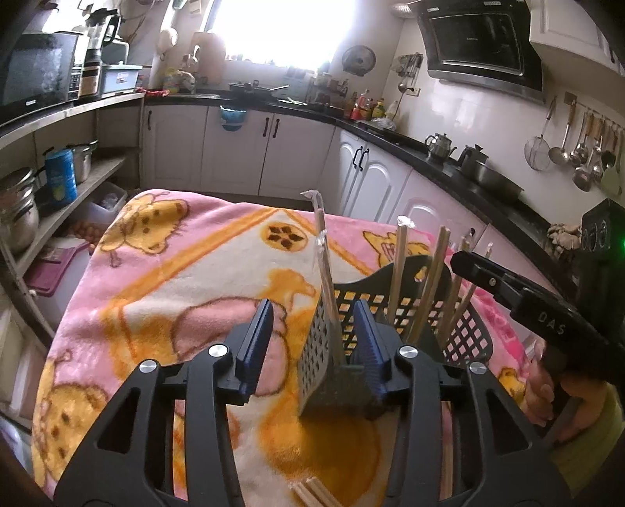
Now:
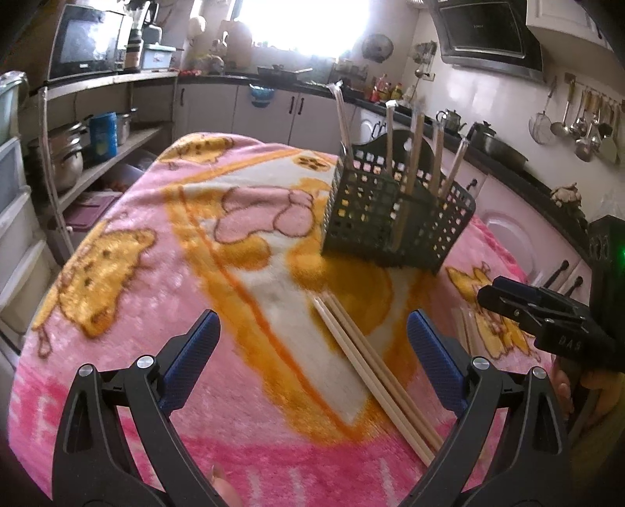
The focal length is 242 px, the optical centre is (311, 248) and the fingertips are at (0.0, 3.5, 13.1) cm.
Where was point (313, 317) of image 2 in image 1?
[295, 502]
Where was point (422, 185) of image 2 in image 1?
[431, 326]
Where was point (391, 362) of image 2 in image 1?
out of view
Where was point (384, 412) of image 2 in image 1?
out of view
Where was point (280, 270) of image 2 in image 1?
[254, 453]
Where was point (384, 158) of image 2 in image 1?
[384, 297]
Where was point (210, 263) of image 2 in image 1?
[174, 449]
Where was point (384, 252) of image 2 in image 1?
[373, 406]
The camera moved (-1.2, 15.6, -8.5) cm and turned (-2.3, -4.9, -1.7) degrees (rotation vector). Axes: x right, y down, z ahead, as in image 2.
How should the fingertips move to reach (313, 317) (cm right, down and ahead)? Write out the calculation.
Same point in image 1: (295, 502)
Lens distortion: too large to triangulate
Depth by eye ≈ 21.7 cm
Right of the camera = (x - centre x) * depth / focal length = (313 - 311) * 21.7 / 242 = 0.2 cm
Down from the camera = (y - centre y) * depth / focal length = (317 - 248) * 21.7 / 242 = 6.2 cm
Offset = (right, down, depth) - fingertips = (0.2, 6.2, 21.7) - (0.0, 3.5, 13.1) = (0.2, 2.7, 8.6) cm
Would closing now pinch that exact spot? no
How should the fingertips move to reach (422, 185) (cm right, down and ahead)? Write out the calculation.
Same point in image 1: (431, 326)
Lens distortion: too large to triangulate
Depth by eye ≈ 27.9 cm
Right of the camera ≈ 14.1 cm
Down from the camera ≈ -8.2 cm
Offset = (right, down, depth) - fingertips = (14.1, -8.2, 27.9) - (0.0, 3.5, 13.1) = (14.1, -11.7, 14.8) cm
Would closing now pinch that exact spot? no
